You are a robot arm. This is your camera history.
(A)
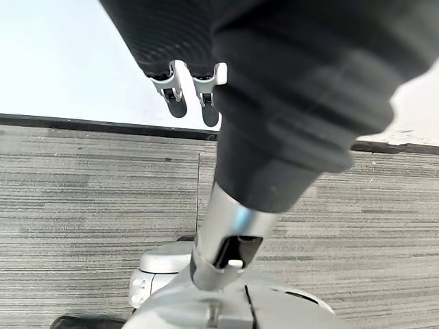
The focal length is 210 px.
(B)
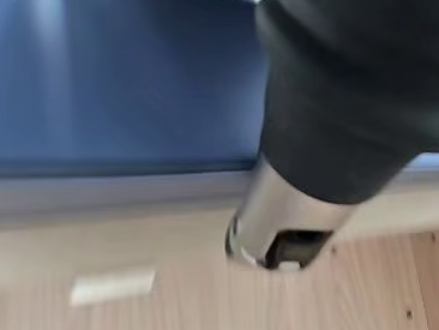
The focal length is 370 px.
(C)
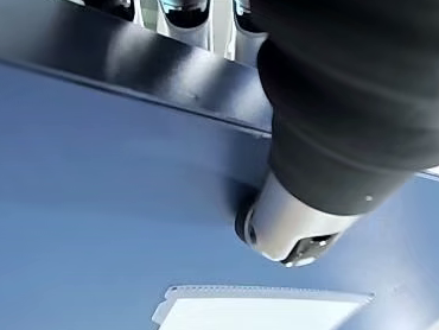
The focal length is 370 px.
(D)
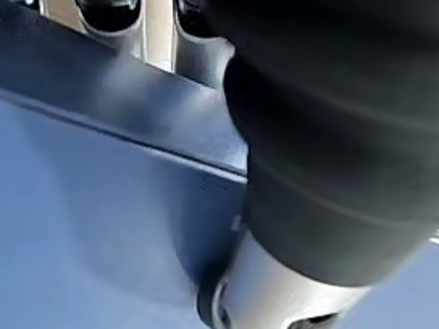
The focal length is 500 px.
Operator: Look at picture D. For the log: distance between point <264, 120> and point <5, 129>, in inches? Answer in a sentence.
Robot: It comes to 1.5 in.
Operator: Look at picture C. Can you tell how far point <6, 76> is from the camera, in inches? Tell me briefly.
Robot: Maybe 2.8 in.
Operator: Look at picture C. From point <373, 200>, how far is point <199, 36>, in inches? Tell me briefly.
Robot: Roughly 3.2 in in a straight line.
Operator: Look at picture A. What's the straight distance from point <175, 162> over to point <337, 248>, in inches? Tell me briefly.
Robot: ~18.2 in
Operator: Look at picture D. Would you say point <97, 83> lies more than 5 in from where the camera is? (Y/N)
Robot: N
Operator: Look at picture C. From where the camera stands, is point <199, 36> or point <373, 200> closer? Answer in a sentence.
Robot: Point <373, 200> is the nearer one.
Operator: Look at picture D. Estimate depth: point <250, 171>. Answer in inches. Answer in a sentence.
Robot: It's roughly 3.0 in from the lens.
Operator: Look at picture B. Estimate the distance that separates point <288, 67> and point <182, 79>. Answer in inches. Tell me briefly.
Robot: 1.4 in or so.
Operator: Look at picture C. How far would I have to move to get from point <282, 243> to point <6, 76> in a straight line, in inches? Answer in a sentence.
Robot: It comes to 2.8 in.
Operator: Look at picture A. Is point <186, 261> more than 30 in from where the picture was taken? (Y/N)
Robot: N
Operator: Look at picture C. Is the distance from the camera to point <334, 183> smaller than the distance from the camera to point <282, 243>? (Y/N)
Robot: Y
